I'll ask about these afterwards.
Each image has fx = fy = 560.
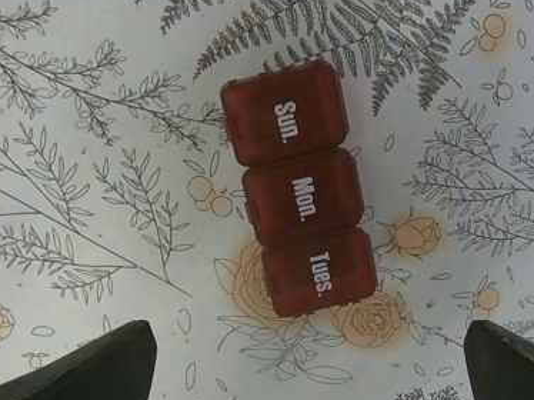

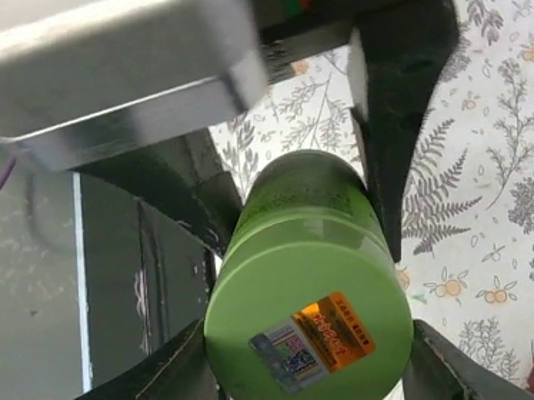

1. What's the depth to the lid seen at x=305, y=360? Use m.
0.133
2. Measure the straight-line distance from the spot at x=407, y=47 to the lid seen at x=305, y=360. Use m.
0.076
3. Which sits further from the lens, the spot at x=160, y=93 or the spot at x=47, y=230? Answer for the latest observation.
spot at x=47, y=230
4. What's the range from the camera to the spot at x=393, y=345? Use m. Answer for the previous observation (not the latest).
0.233
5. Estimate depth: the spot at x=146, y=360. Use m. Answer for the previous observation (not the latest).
0.145
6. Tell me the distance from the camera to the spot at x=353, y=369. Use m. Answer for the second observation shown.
0.133
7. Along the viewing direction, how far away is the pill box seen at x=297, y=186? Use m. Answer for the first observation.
0.193
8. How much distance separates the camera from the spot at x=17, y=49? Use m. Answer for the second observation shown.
0.070
